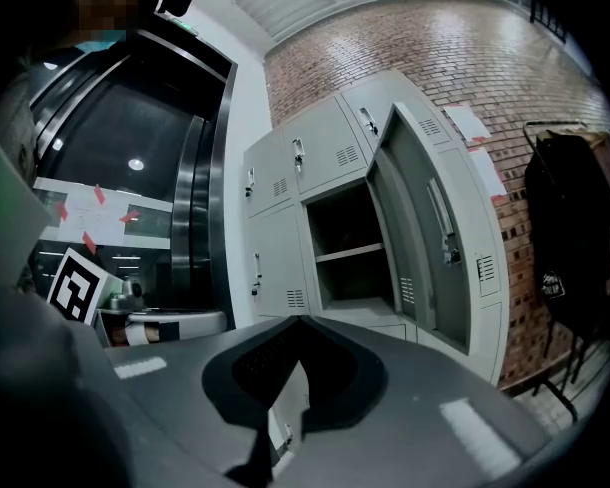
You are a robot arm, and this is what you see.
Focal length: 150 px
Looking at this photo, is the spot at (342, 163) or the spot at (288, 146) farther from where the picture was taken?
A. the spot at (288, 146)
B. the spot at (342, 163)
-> A. the spot at (288, 146)
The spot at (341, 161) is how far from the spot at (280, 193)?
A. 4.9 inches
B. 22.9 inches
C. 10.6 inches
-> C. 10.6 inches
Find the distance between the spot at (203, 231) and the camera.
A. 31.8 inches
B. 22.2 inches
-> B. 22.2 inches
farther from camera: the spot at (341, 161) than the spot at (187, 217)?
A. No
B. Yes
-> A. No
